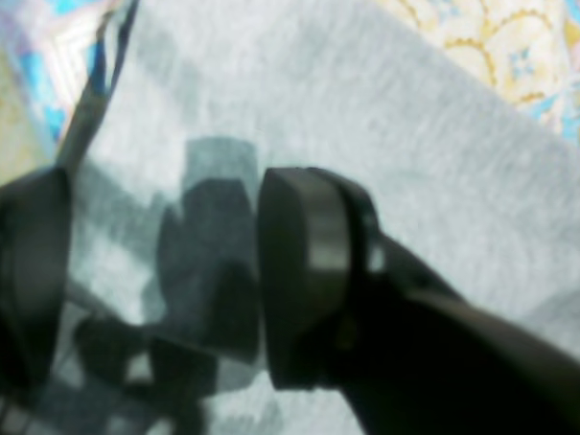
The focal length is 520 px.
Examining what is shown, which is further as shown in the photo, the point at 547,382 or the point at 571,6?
the point at 571,6

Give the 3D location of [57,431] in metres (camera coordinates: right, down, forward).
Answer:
(-0.056, 0.052, 0.115)

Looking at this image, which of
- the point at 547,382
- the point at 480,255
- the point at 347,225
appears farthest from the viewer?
the point at 480,255

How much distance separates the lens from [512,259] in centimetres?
17.4

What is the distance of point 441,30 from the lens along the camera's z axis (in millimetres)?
181

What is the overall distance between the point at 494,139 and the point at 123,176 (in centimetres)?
11.2

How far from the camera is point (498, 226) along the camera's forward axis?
0.568 feet

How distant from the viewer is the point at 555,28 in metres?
0.205

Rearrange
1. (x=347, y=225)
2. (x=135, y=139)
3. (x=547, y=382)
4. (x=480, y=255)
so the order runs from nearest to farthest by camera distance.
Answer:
(x=547, y=382) < (x=347, y=225) < (x=135, y=139) < (x=480, y=255)

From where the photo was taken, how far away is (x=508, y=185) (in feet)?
0.577

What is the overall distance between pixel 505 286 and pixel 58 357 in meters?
0.132

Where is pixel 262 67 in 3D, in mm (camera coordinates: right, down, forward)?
(-8, -39, 137)

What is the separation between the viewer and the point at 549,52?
0.672 feet

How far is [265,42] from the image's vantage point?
0.137 metres

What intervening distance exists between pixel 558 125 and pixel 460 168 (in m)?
0.063

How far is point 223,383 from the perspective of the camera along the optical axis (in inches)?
5.30

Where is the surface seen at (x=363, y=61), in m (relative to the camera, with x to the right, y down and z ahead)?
(0.019, -0.042, 0.149)

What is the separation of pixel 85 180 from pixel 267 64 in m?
0.056

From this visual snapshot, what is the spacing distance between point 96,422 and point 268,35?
107mm

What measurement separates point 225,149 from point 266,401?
0.069 m

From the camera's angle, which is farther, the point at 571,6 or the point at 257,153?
the point at 571,6

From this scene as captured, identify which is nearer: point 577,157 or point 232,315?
point 232,315

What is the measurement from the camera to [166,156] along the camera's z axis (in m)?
0.122
